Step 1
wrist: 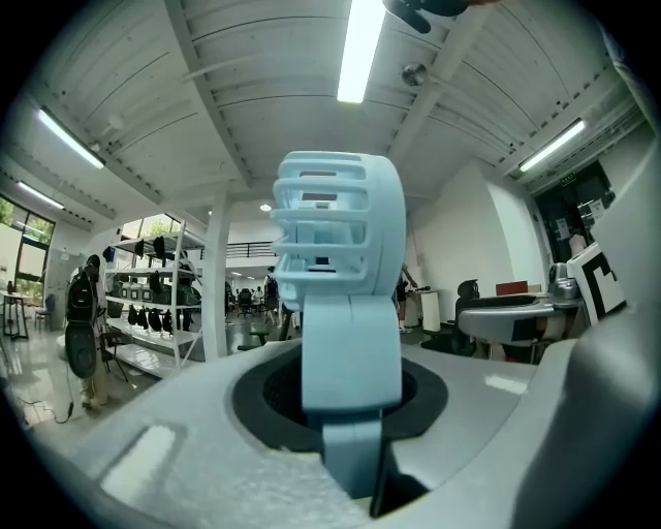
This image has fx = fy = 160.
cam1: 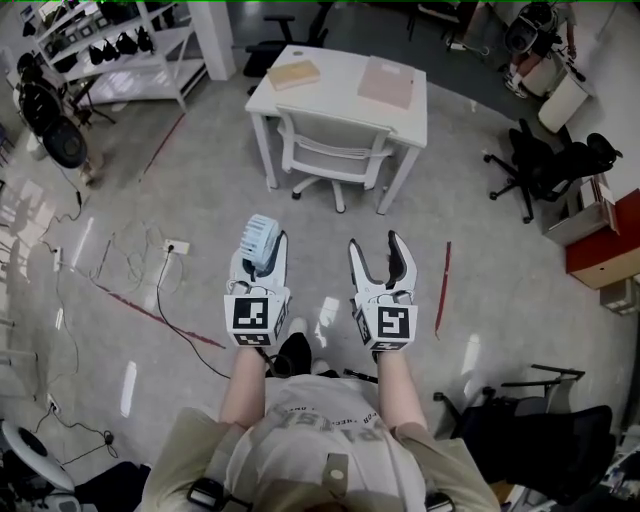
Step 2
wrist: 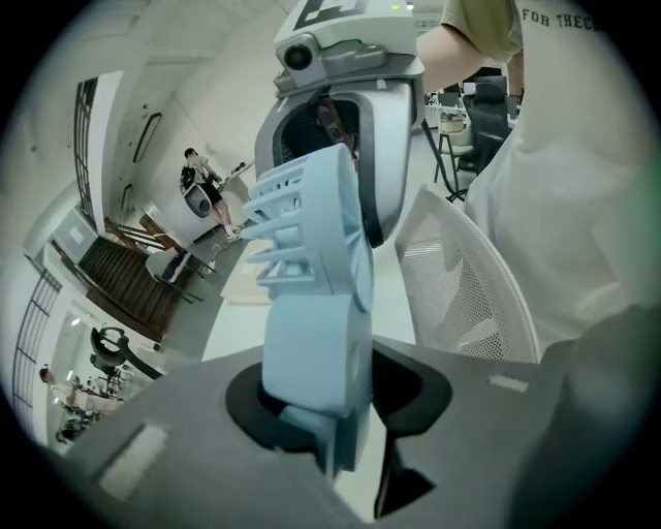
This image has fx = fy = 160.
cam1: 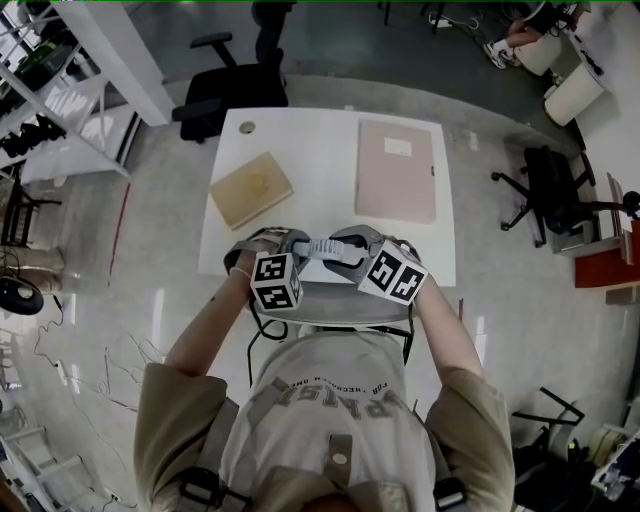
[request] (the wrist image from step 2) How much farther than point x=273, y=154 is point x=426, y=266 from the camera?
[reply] Point x=426, y=266 sits 0.19 m further back.
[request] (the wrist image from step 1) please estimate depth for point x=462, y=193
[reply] Close to 1.98 m.
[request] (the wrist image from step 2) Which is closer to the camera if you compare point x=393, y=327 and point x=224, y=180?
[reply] Closer: point x=393, y=327
